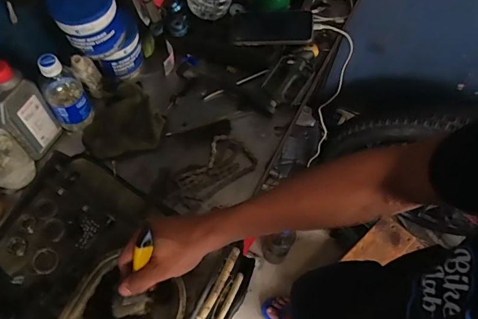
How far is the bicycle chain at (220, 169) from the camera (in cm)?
66.4
